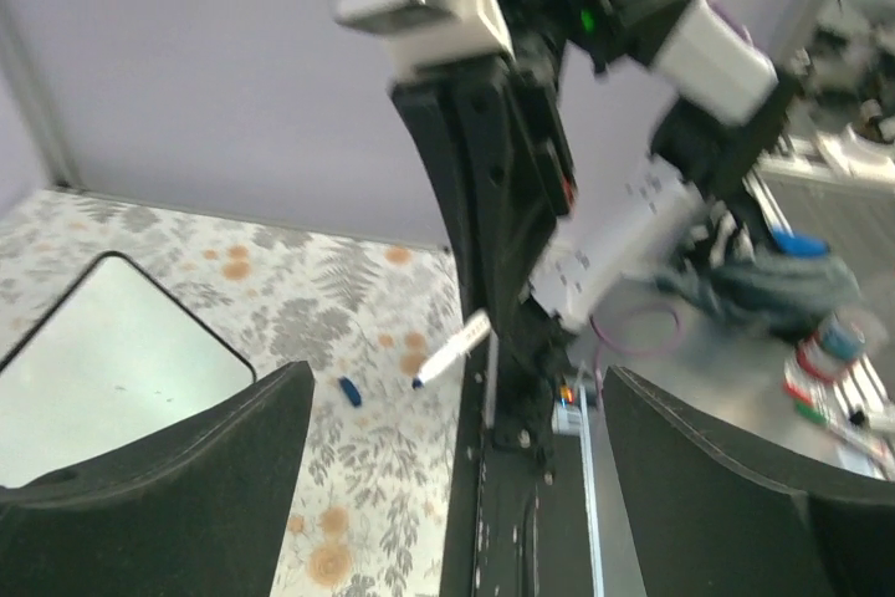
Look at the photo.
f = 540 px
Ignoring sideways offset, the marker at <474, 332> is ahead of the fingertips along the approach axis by 2.8in.
